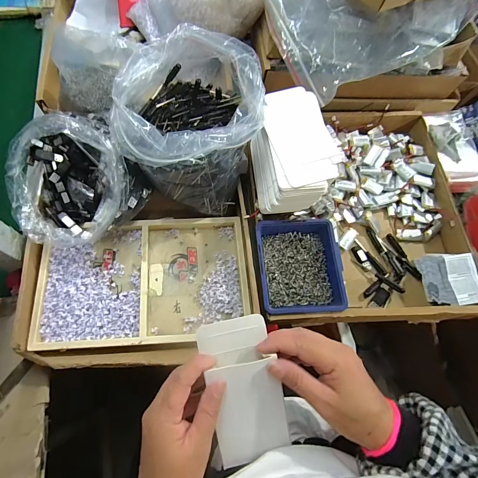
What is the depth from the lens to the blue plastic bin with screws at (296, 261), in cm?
48.2
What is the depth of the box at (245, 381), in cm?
29.1
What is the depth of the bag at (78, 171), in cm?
49.4
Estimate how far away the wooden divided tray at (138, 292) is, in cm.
49.4
